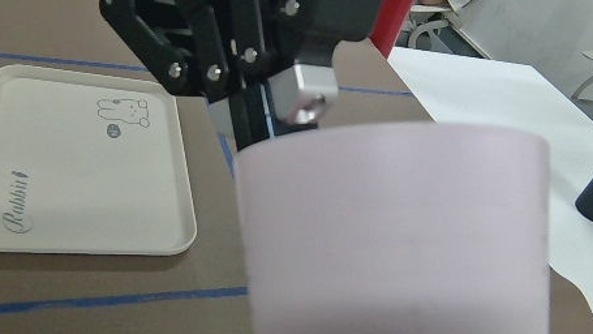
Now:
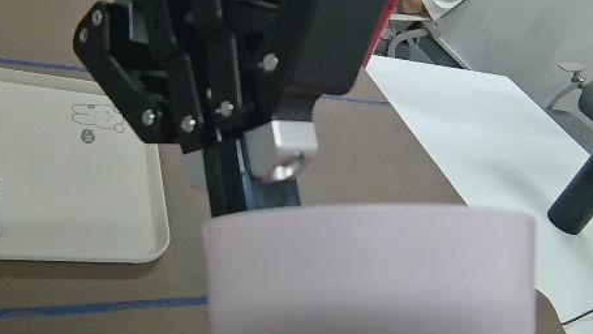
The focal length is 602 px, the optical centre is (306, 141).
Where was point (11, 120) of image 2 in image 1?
[38, 116]
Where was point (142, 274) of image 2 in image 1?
[172, 266]
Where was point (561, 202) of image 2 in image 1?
[589, 192]
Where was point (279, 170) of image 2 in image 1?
moved
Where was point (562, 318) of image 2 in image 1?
out of view
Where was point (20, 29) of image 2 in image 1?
[45, 26]
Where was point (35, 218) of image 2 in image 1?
[65, 212]
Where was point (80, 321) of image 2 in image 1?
[111, 313]
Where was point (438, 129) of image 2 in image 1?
[462, 120]
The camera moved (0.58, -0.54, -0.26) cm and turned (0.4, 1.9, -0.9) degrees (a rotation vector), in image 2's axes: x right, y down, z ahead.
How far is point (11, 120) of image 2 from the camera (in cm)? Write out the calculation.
In image 1: (38, 116)
Lens distortion: small
Without the rotation = (38, 116) rotated by (-0.4, -1.9, 0.9) degrees = (14, 115)
Shift in y = 115 - 120 = -5 px, too small to triangulate
Estimated depth ~ 70.3 cm
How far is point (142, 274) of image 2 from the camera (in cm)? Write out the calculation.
In image 1: (172, 266)
Lens distortion: small
Without the rotation = (172, 266) rotated by (-0.4, -1.9, 0.9) degrees = (149, 269)
Shift in x = 149 - 142 = 7 px, too small to triangulate
Estimated depth ~ 59.5 cm
